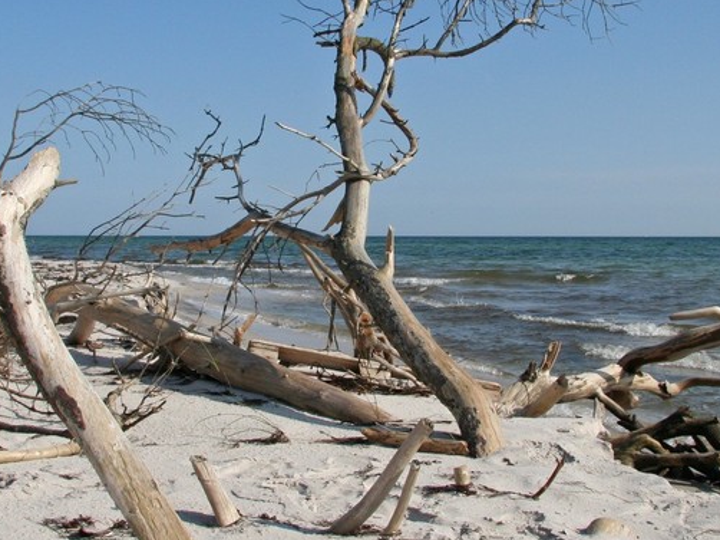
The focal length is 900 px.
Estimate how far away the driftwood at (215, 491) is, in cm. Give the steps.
Edge pixels: (192, 455), (233, 526)
Real size ≈ 34.6 cm
Size in the image = sqrt((233 - 192)^2 + (526 - 455)^2) = 82 px
Distance = focal length * real size / size in the image = 900 * 34.6 / 82 = 379.8 cm
